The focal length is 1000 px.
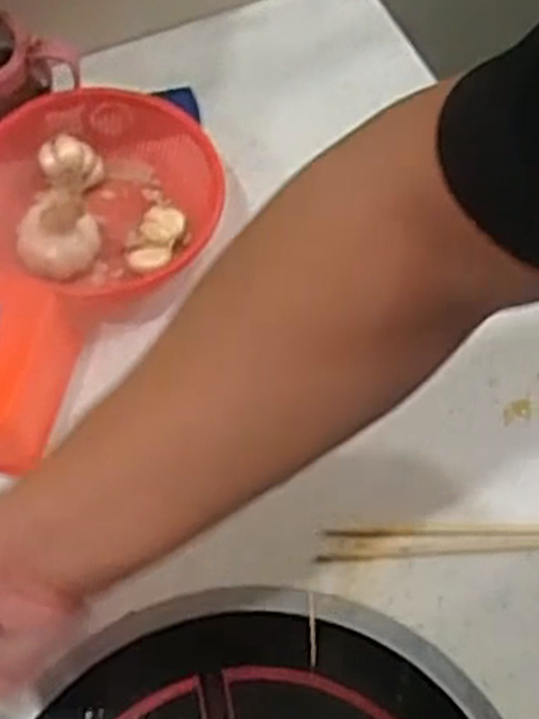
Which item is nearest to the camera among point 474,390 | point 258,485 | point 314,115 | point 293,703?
point 258,485

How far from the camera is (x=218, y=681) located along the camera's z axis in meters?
0.62

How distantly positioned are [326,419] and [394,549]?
0.26 meters

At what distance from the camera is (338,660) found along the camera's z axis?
0.63 meters

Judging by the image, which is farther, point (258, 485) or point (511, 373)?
point (511, 373)

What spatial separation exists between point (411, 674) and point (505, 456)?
6.51 inches

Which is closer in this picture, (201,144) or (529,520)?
(529,520)

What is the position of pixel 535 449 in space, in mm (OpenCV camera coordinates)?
(189, 64, 700)

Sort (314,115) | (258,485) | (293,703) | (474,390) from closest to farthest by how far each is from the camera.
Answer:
(258,485) < (293,703) < (474,390) < (314,115)

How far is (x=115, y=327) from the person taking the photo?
0.73 meters

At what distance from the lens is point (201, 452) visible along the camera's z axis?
0.43m

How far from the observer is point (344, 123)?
833mm

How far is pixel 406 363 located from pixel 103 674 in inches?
13.00

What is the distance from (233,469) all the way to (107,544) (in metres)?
0.07

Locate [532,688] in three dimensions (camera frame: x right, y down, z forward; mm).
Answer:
(164, 205, 617)

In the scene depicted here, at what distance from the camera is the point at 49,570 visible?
46.1cm

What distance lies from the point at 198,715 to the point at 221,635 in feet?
0.17

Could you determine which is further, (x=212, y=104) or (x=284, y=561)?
(x=212, y=104)

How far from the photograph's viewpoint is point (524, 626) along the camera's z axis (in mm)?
635

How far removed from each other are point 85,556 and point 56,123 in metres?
0.43

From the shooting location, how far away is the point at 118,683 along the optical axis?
2.070 feet

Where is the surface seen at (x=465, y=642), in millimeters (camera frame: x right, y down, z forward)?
(126, 181, 633)

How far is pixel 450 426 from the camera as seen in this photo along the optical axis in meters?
0.70
